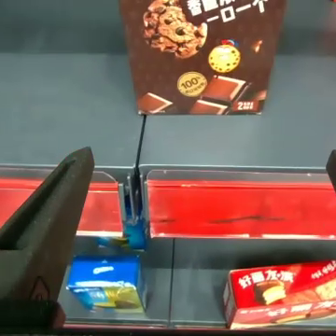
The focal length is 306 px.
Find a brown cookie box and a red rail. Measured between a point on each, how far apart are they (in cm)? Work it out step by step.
Brown cookie box: at (197, 56), depth ≈ 18.6 cm
Red rail: at (267, 207), depth ≈ 19.4 cm
Gap across the image ≈ 10.4 cm
Depth gap = 19.4 − 18.6 = 0.8 cm
Total distance = √(gap across the image² + depth gap²) = √(10.4² + 0.8²) = 10.4 cm
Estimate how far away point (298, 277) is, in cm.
45.0
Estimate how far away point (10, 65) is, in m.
0.27
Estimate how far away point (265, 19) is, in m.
0.17
